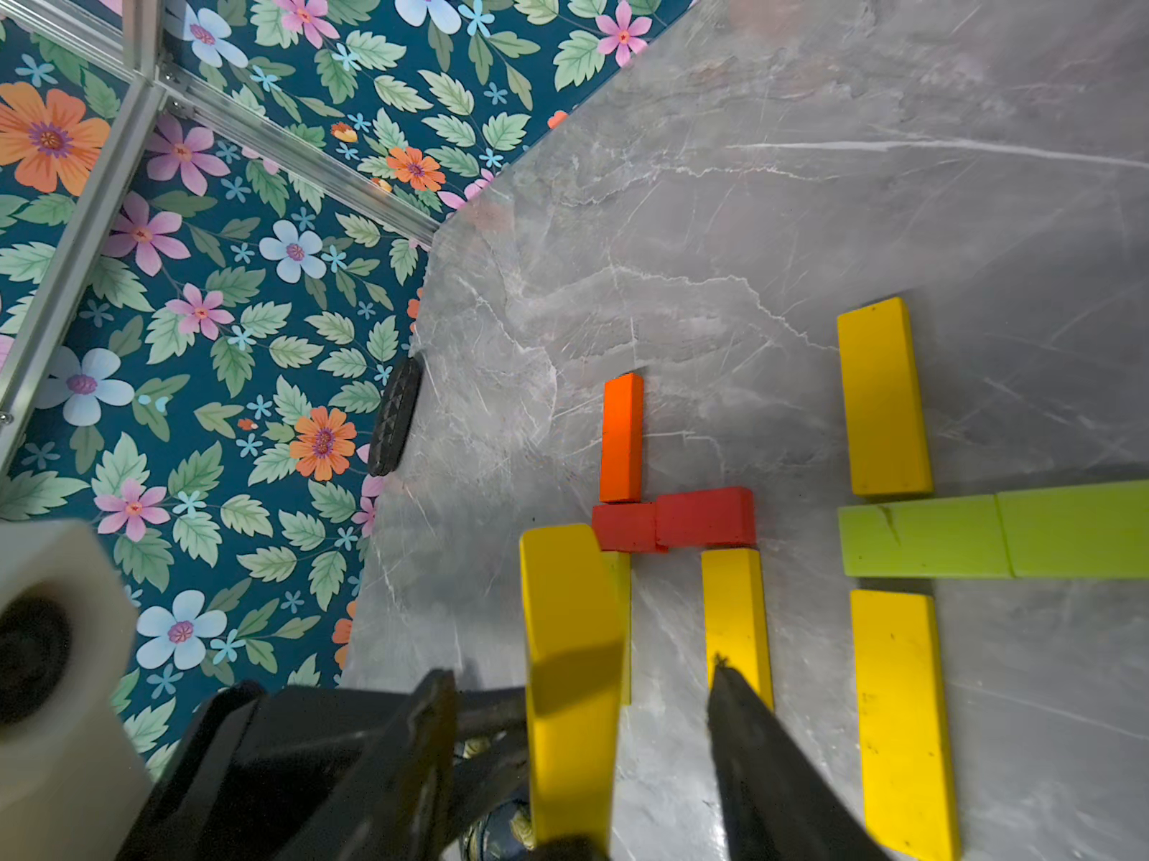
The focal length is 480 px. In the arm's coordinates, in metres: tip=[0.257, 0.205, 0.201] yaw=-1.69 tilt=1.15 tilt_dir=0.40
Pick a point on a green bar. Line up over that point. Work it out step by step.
Green bar: at (1036, 530)
Where the gripper would land: (888, 683)
Gap right in the picture ≈ 0.063 m
Gap up in the picture ≈ 0.049 m
Picture right, in the arm's axes = (cos(yaw), sin(yaw)) = (cos(-1.69), sin(-1.69)) = (-0.119, -0.993)
Picture up, in the arm's axes = (-sin(yaw), cos(yaw)) = (0.993, -0.119)
Move = gap right × picture right + gap up × picture up = 0.063 × (-0.119, -0.993) + 0.049 × (0.993, -0.119) = (0.041, -0.068) m
Goal = tip + move = (0.257, 0.205) + (0.041, -0.068) = (0.298, 0.137) m
Distance to move = √(0.041² + (-0.068)²) = 0.079 m
Lined up to begin with (within 0.02 m)? 0.079 ≥ 0.02, so no
